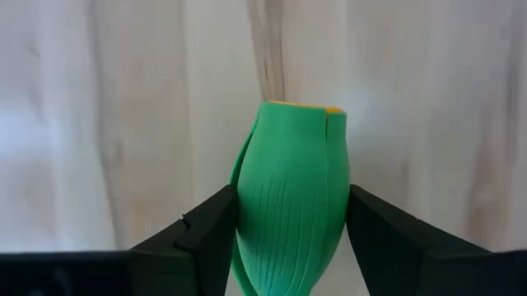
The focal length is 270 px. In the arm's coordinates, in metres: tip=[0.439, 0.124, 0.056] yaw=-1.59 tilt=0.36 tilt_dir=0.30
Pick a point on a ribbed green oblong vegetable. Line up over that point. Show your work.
Ribbed green oblong vegetable: at (290, 197)
Where the gripper would land: (290, 197)
Offset right in the picture ≈ 0.000 m
Offset up in the picture ≈ 0.002 m
Picture right, in the arm's axes = (cos(yaw), sin(yaw)) = (cos(-1.59), sin(-1.59)) = (-0.019, -1.000)
Picture up, in the arm's axes = (-sin(yaw), cos(yaw)) = (1.000, -0.019)
Move = offset right × picture right + offset up × picture up = 0.000 × (-0.019, -1.000) + 0.002 × (1.000, -0.019) = (0.002, 0.000) m
Target = tip + move = (0.439, 0.124) + (0.002, 0.000) = (0.441, 0.124) m
Distance to move = √(0.002² + 0.000²) = 0.002 m
Lined up before moving (within 0.02 m)? 0.002 < 0.02, so yes
